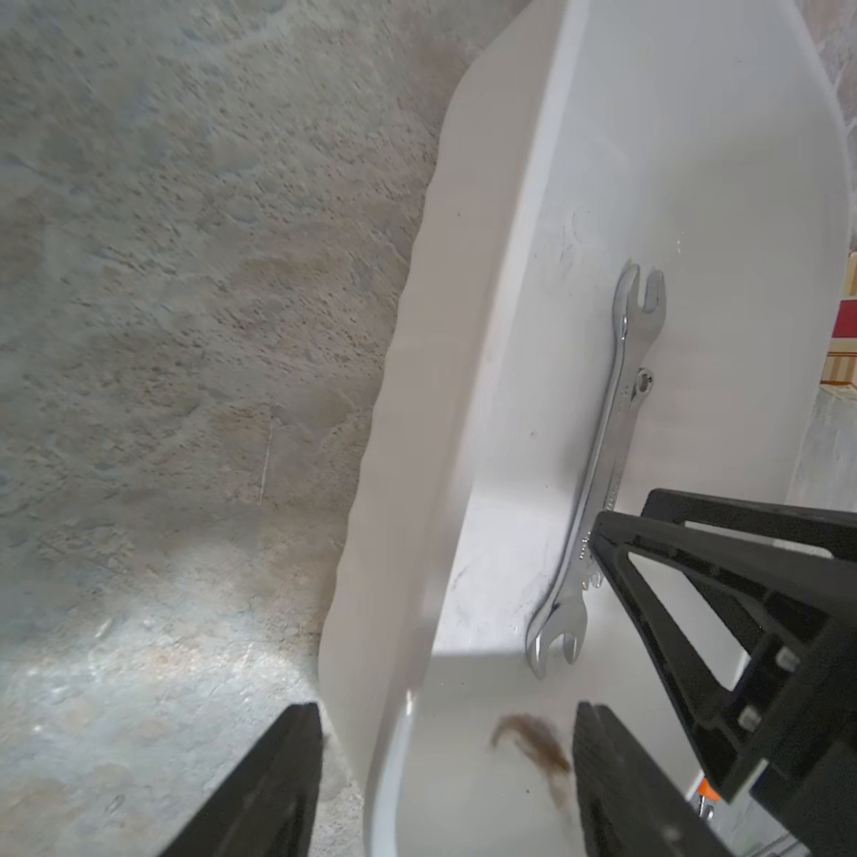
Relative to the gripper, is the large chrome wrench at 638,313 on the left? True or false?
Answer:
false
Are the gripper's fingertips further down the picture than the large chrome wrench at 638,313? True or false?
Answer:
true
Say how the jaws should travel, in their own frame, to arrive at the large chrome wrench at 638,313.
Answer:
0.076 m to the right; 0.045 m up; 0.135 m forward
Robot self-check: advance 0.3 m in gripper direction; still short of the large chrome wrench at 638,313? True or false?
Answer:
false
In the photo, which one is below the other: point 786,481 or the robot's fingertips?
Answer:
the robot's fingertips
